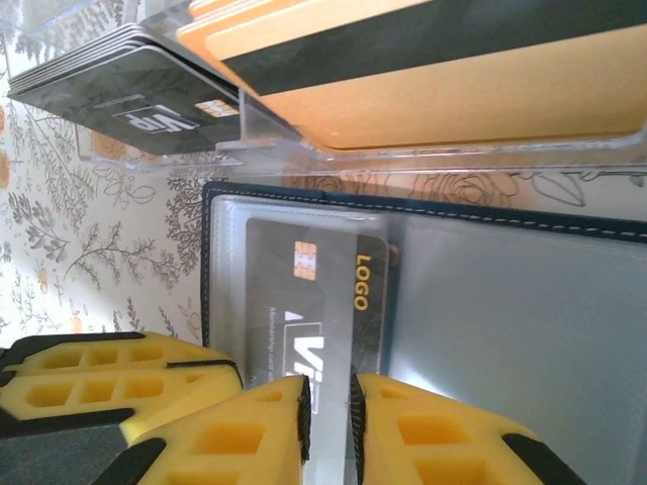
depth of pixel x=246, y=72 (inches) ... 3
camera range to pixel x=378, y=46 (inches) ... 3
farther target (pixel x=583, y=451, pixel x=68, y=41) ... pixel x=68, y=41
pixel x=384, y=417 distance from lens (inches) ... 3
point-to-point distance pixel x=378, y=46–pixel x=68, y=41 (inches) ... 9
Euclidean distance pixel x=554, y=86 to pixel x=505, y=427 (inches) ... 2
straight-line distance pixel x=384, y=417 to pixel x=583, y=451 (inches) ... 2
